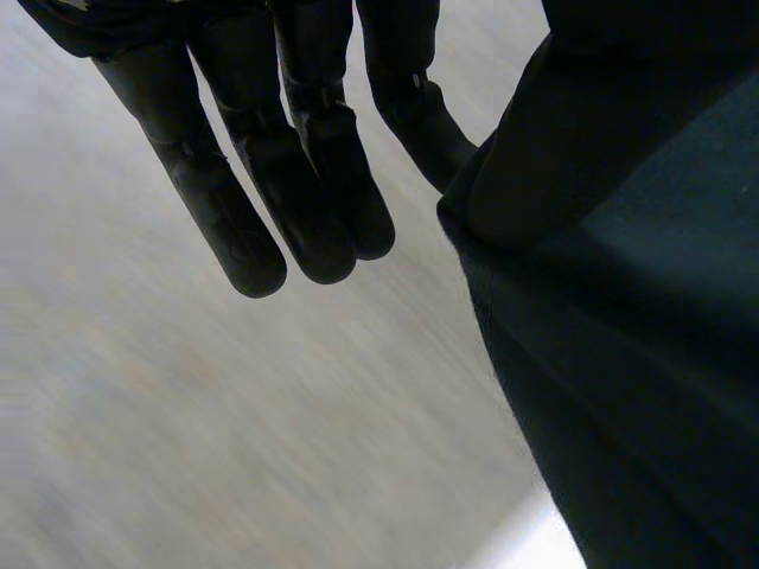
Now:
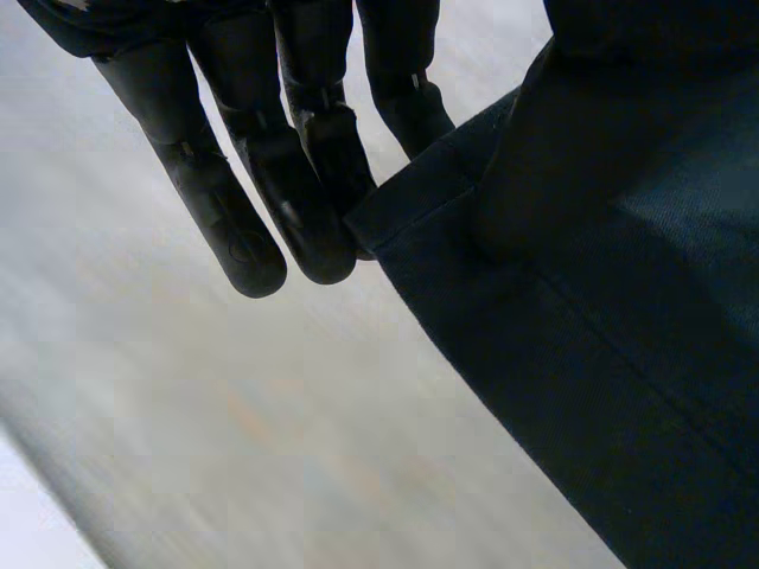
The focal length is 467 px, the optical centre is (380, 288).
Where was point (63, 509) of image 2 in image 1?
out of view
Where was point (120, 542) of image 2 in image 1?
out of view
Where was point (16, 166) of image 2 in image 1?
out of view
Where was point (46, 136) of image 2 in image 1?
out of view
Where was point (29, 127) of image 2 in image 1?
out of view
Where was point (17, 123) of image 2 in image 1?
out of view
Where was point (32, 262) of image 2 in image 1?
out of view
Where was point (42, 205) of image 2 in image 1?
out of view
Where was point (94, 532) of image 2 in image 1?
out of view
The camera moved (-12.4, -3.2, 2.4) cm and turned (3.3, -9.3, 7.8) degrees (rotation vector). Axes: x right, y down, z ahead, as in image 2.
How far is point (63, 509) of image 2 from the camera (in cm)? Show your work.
Same point in image 1: out of view, so can't triangulate
Estimated depth: about 52.6 cm
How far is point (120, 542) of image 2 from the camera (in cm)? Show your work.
Same point in image 1: out of view, so can't triangulate
Estimated depth: about 51.3 cm
